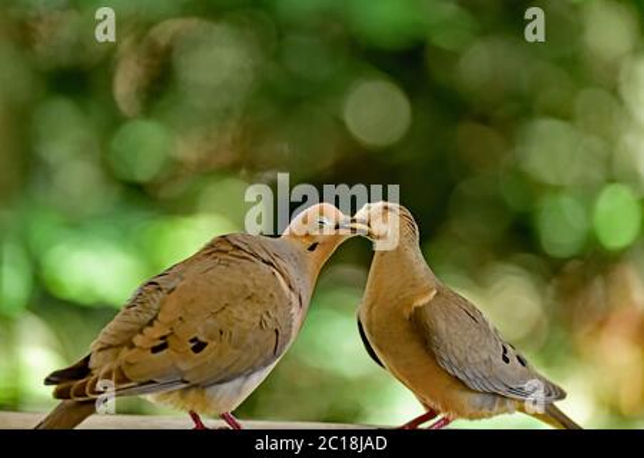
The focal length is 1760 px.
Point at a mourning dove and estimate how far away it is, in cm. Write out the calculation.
Position in the image: (203, 324)
Edges: (37, 427), (347, 235)
Apparent size = √((347 − 37)² + (427 − 235)²) = 365 px
Actual size ≈ 23.5 cm
Depth = focal length × actual size / apparent size = 1760 × 23.5 / 365 = 113.3 cm
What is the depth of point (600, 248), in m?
1.268
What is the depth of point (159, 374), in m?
1.107
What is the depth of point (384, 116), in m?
1.245
